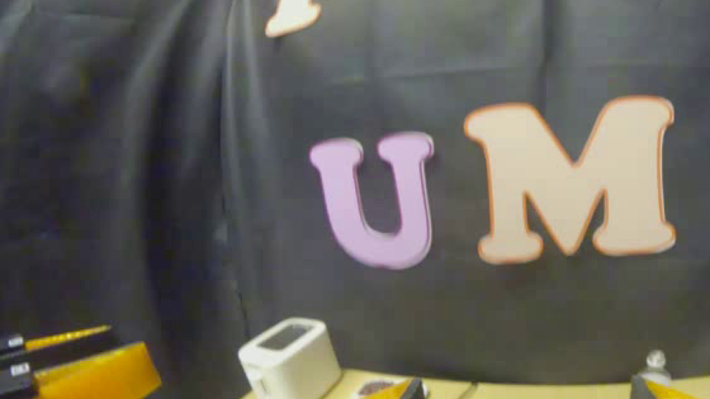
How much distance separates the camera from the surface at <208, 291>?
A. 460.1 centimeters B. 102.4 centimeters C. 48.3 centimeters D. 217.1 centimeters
B.
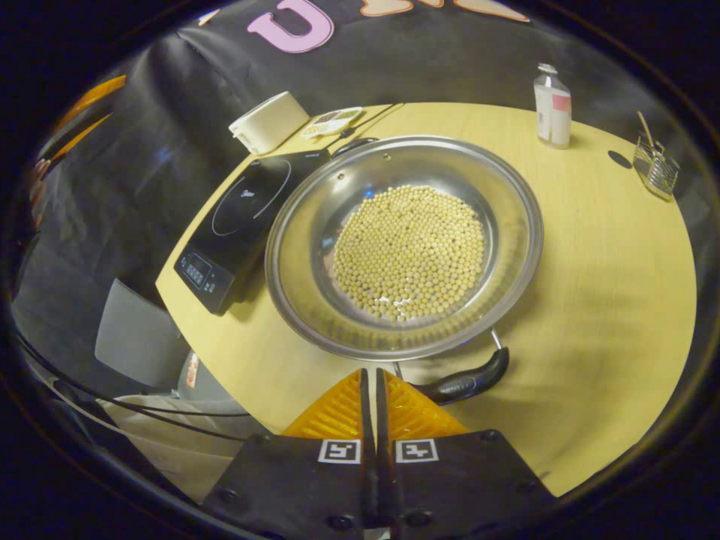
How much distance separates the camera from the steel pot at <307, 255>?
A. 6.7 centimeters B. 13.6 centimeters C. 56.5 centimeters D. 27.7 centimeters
D.
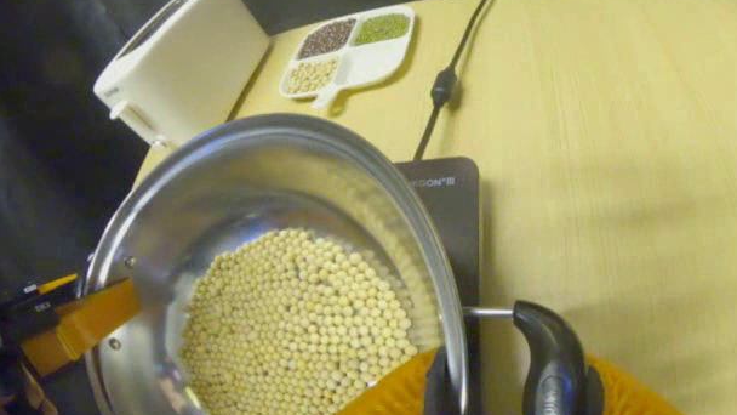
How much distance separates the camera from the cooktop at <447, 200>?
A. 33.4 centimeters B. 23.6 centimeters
B.
